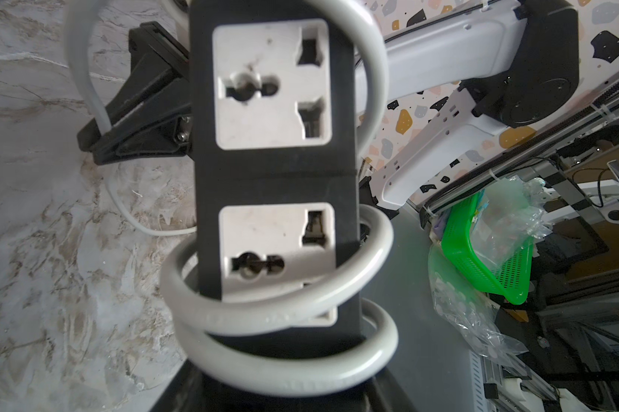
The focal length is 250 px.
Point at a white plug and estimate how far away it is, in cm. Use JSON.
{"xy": [270, 58], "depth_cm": 6.7}
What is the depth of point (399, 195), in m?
0.440
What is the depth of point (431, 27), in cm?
25.2
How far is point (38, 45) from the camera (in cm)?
43.0
